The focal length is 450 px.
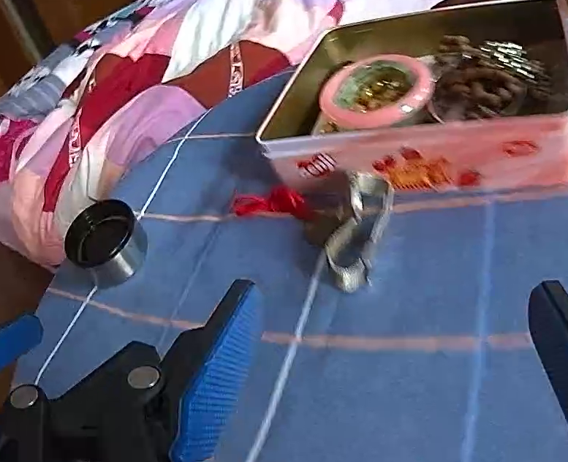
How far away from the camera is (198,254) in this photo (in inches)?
12.22

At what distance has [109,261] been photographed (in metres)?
0.310

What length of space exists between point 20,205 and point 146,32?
514 millimetres

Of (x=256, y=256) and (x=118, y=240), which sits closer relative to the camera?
(x=256, y=256)

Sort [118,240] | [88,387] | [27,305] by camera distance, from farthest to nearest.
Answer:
[27,305], [118,240], [88,387]

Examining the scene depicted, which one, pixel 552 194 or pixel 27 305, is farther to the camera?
pixel 27 305

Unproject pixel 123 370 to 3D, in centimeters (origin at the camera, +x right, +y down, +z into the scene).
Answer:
(-3.5, 2.9, 8.8)

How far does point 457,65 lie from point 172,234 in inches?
9.48

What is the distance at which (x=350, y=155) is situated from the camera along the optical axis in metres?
0.257

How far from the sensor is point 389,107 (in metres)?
0.268

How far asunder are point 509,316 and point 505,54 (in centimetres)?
16.8

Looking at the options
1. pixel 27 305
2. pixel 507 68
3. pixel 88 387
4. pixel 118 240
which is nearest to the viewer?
pixel 88 387

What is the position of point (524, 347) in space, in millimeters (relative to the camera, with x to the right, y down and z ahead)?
(98, 53, 166)

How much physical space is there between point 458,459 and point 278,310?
12.6cm

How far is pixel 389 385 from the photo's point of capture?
187 millimetres

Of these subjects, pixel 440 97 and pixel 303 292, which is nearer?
pixel 303 292

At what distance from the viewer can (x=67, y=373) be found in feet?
0.900

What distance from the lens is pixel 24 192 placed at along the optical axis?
0.953 m

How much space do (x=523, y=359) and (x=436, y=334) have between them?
42mm

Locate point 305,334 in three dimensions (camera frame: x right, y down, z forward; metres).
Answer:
(0.010, 0.053, 0.226)

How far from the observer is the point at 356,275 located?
0.224 meters

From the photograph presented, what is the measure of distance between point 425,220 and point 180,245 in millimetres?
178

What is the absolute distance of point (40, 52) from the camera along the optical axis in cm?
263.1
